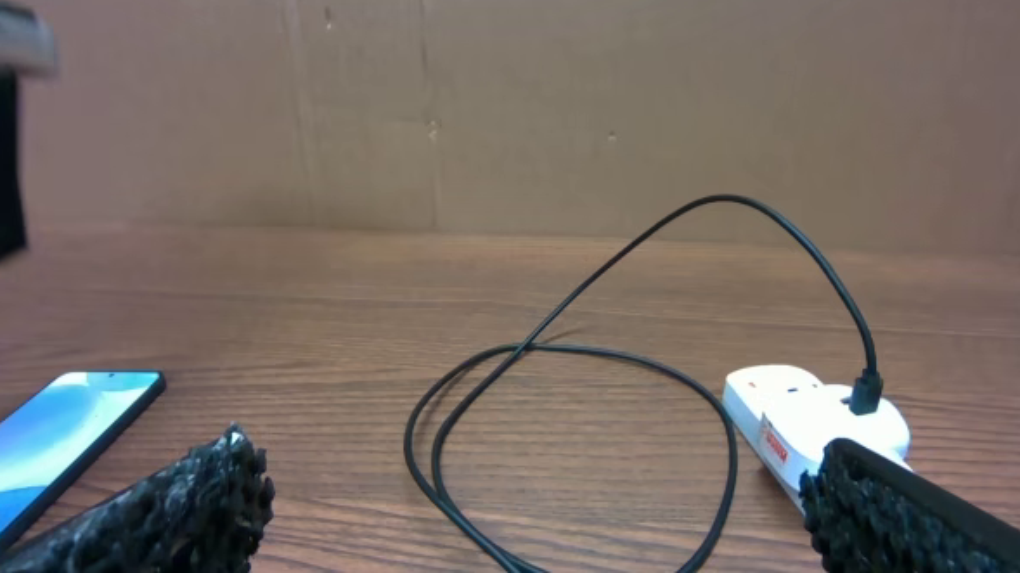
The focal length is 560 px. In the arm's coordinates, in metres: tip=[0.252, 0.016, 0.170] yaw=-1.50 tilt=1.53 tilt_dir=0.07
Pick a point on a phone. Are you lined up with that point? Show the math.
Phone: at (73, 418)
Where the gripper would land if lowered straight down: below the image
Offset right in the image ≈ -0.299 m
Offset up in the image ≈ 0.199 m
Image right, in the arm's axes = (cos(yaw), sin(yaw)) = (cos(-1.50), sin(-1.50)) = (0.071, -0.997)
Image up, in the arm's axes = (-sin(yaw), cos(yaw)) = (0.997, 0.071)
Move = offset right × image right + offset up × image up = -0.299 × (0.071, -0.997) + 0.199 × (0.997, 0.071) = (0.177, 0.312) m
Target = tip + move = (0.252, 0.016) + (0.177, 0.312) = (0.429, 0.328) m
Distance to move = √(0.177² + 0.312²) = 0.359 m
Lined up (within 0.02 m)? 0.359 ≥ 0.02, so no
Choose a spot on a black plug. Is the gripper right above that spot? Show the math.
Black plug: at (870, 383)
Where the gripper would land if lowered straight down: below the image
Offset right in the image ≈ 0.161 m
Offset up in the image ≈ 0.154 m
Image right, in the arm's axes = (cos(yaw), sin(yaw)) = (cos(-1.50), sin(-1.50)) = (0.071, -0.997)
Image up, in the arm's axes = (-sin(yaw), cos(yaw)) = (0.997, 0.071)
Move = offset right × image right + offset up × image up = 0.161 × (0.071, -0.997) + 0.154 × (0.997, 0.071) = (0.165, -0.150) m
Target = tip + move = (0.252, 0.016) + (0.165, -0.150) = (0.417, -0.134) m
Distance to move = √(0.165² + (-0.150)²) = 0.223 m
Lined up (within 0.02 m)? 0.223 ≥ 0.02, so no
